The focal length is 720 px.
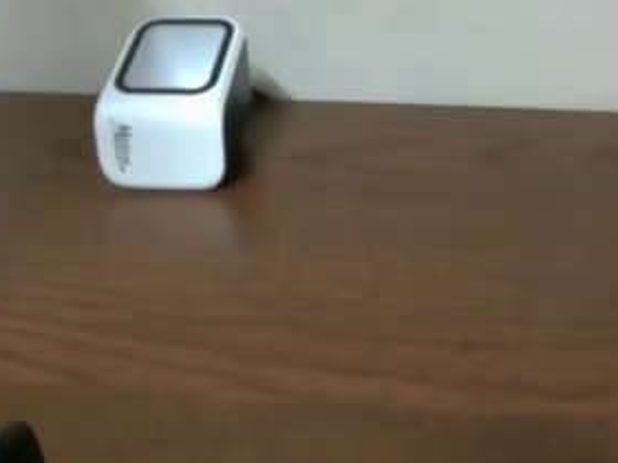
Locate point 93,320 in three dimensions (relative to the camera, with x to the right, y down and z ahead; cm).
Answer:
(-11.1, 4.7, 39.2)

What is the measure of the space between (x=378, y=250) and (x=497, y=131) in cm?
18.6

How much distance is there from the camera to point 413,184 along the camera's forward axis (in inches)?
19.30

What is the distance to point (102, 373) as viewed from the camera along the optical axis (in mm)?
357

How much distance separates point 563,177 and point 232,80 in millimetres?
238

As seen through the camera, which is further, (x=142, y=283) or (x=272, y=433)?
(x=142, y=283)

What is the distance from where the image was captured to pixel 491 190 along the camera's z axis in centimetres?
47.4

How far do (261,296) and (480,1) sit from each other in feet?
1.01

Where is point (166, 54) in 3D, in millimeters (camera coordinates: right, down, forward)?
(-99, -127, 520)

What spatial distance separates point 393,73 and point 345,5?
0.07 meters

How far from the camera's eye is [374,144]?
544 millimetres

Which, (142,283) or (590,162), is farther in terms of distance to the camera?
(590,162)

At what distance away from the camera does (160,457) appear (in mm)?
311

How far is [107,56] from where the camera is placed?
64.1cm

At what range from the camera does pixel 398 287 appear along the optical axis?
0.39m

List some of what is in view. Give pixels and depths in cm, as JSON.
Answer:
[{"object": "scanner", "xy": [171, 102], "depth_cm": 47.4}]

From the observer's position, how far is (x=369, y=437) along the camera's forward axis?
1.009 ft

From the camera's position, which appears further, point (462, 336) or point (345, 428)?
point (462, 336)
